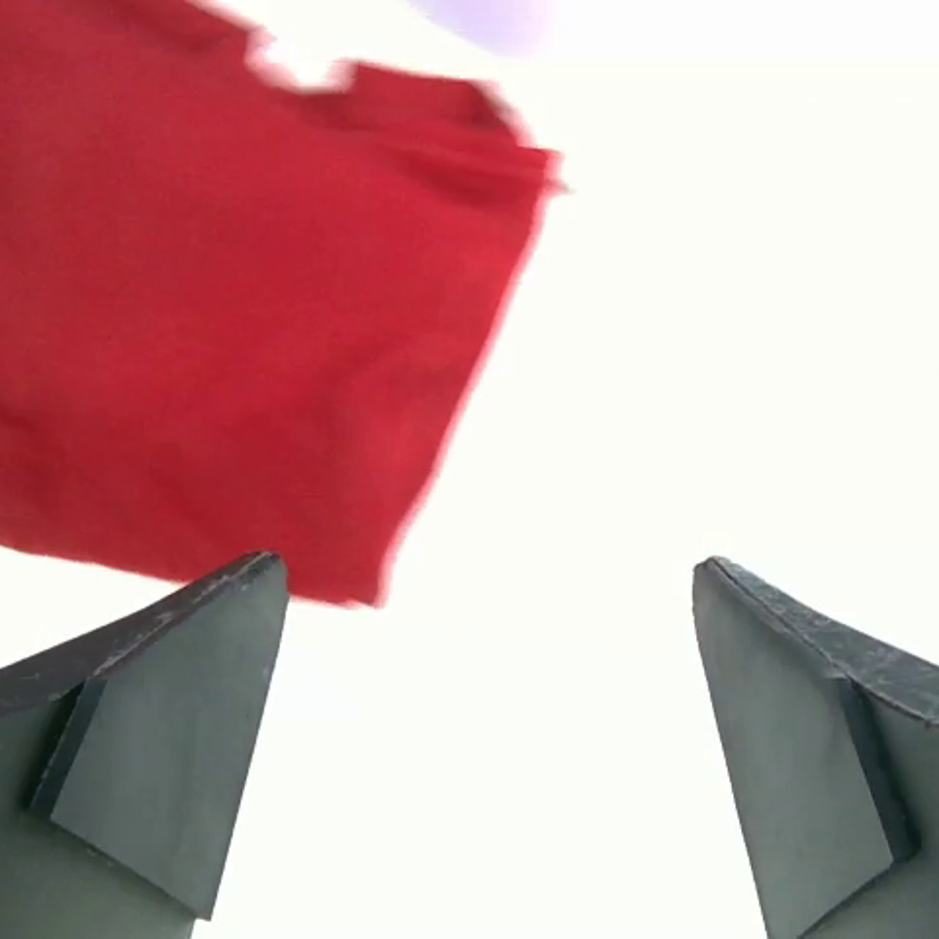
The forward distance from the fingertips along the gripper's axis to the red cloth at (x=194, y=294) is 143 mm.
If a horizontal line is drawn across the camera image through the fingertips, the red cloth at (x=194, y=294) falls above it.
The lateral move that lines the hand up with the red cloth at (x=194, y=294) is 110 mm to the left.
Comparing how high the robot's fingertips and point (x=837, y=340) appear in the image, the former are lower.
